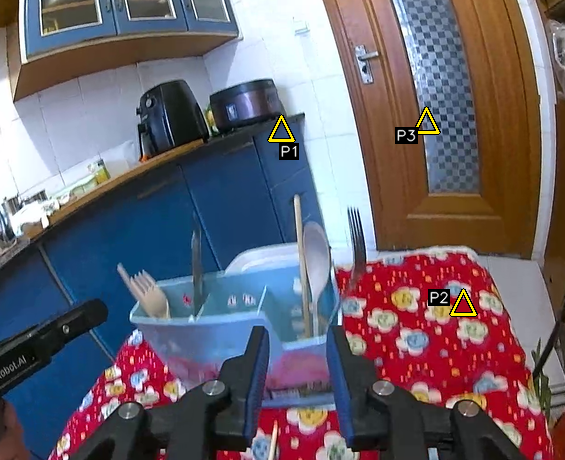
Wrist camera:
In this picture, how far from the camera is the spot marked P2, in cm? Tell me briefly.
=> Estimated at 30.1 centimeters.
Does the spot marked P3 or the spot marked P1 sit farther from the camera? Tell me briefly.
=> The spot marked P1 is the farther one.
